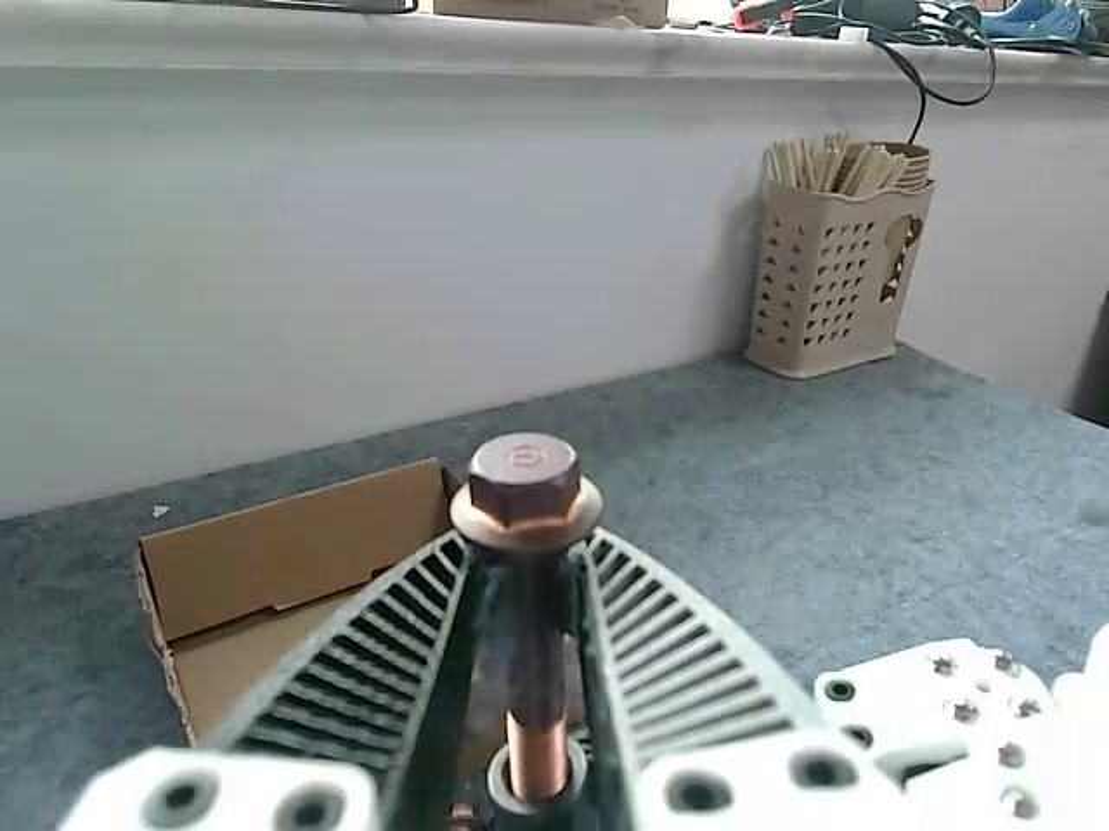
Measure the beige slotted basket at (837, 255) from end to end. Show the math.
Real size ≈ 15.5 cm
Opposite edges: (827, 371), (848, 198)
Apparent size = √((848 - 827)² + (371 - 198)²) = 174 px
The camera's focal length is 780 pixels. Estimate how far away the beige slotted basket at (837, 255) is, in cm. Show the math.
Depth = focal length × real size / apparent size = 780 × 15.5 / 174 = 69.5 cm
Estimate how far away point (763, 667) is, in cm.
8.8
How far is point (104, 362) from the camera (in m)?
0.448
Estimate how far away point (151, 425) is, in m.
0.476
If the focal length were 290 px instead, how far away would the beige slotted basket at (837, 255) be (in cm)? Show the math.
Depth = focal length × real size / apparent size = 290 × 15.5 / 174 = 25.8 cm
